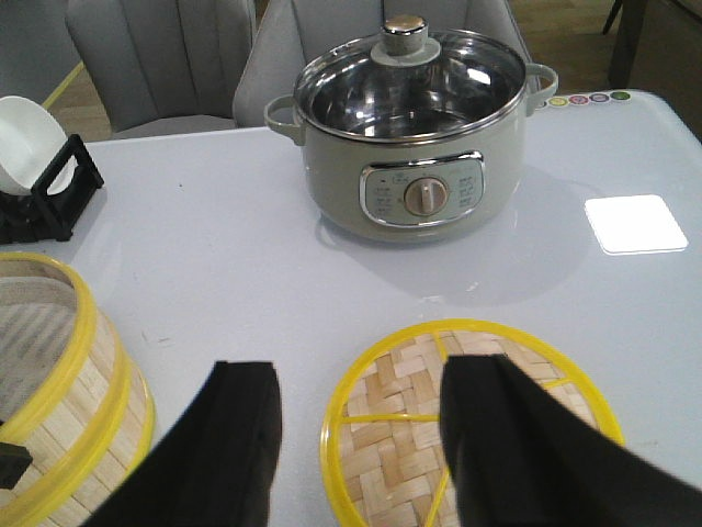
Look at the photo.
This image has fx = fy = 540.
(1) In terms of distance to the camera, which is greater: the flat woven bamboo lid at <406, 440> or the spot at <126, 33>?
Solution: spot at <126, 33>
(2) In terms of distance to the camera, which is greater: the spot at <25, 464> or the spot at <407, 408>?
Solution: spot at <407, 408>
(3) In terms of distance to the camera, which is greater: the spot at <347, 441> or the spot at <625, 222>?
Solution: spot at <625, 222>
